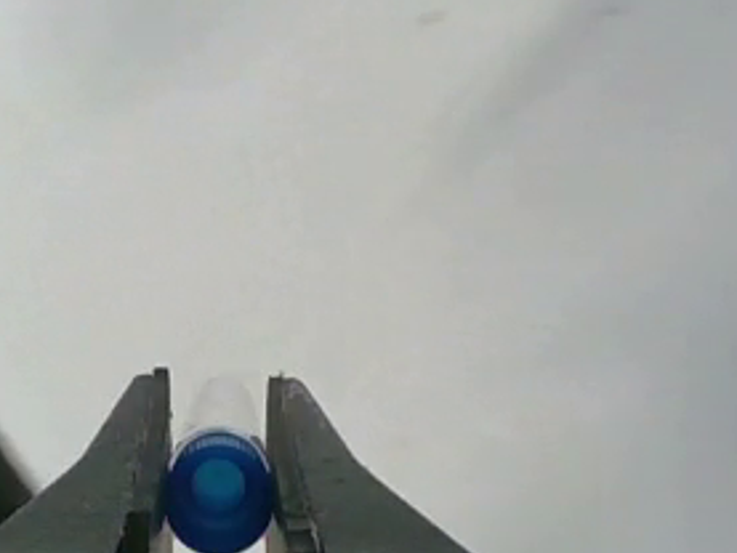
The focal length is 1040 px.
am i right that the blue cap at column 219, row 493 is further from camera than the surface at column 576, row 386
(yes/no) no
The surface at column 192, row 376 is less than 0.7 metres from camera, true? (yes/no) yes
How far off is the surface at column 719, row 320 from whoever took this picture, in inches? 12.7
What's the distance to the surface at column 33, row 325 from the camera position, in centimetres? 42.6
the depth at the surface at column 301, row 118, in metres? 0.378
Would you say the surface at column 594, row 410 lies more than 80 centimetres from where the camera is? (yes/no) no
